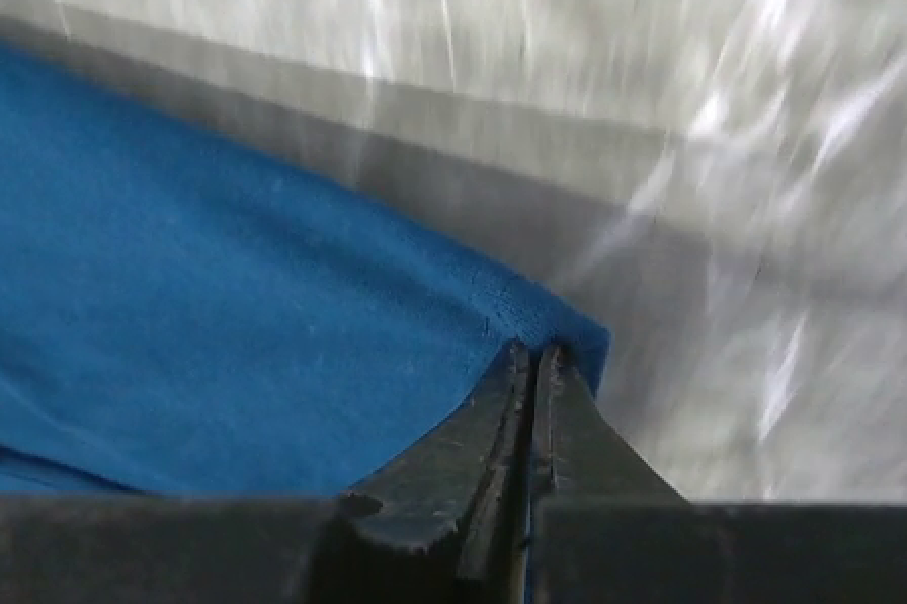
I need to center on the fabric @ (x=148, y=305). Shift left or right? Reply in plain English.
Relative to my fingers, the fabric @ (x=148, y=305) is on my left.

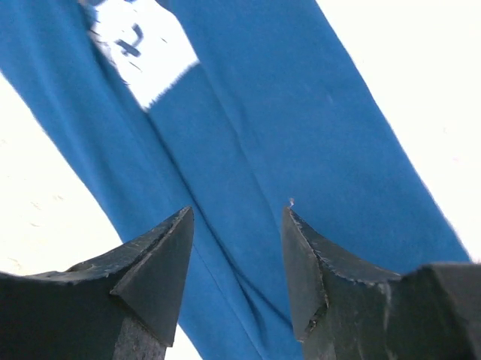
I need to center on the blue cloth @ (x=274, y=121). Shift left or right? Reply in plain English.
Relative to my fingers, the blue cloth @ (x=274, y=121) is on my right.

